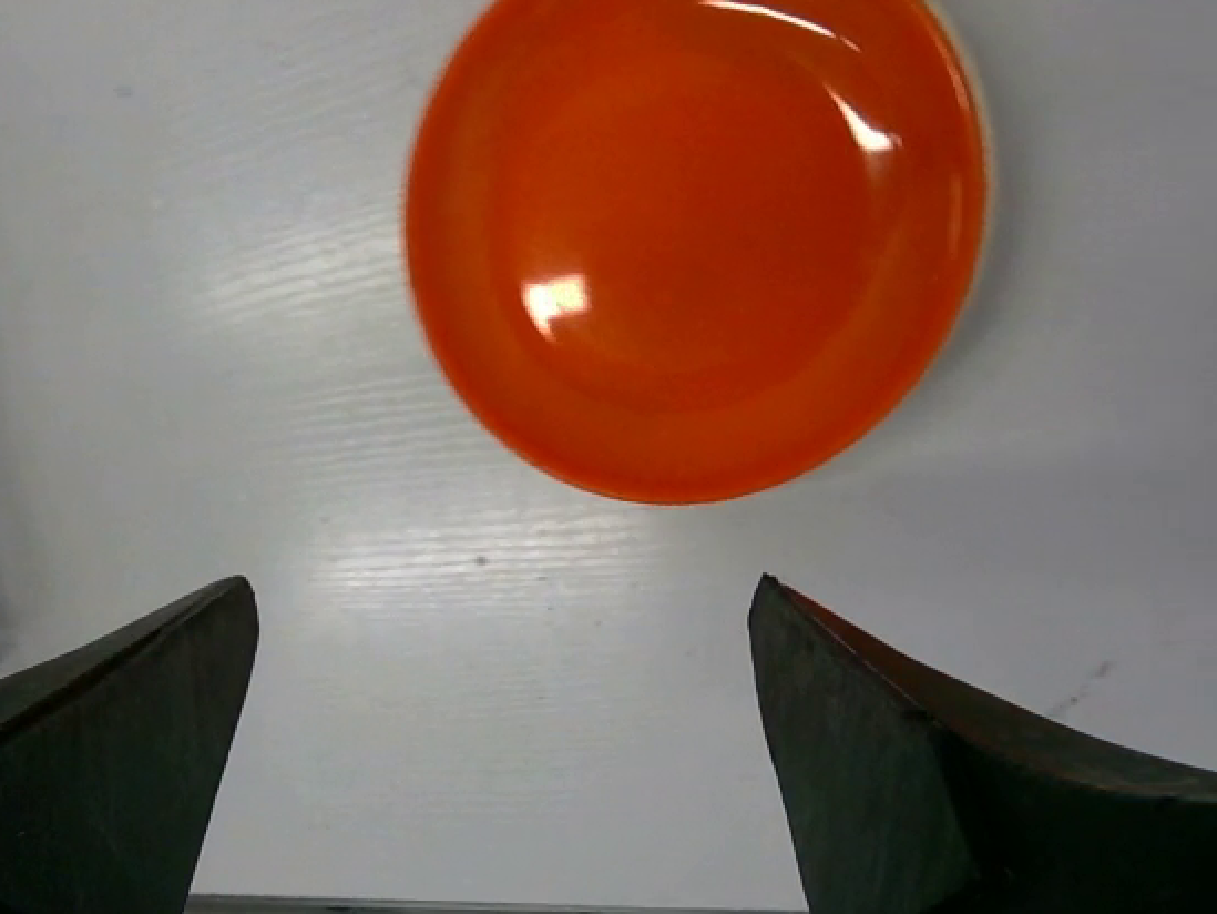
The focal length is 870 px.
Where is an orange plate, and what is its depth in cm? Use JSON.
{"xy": [697, 231], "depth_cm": 24.5}
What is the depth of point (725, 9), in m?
0.228
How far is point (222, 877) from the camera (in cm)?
37.4
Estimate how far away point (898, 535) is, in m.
0.260
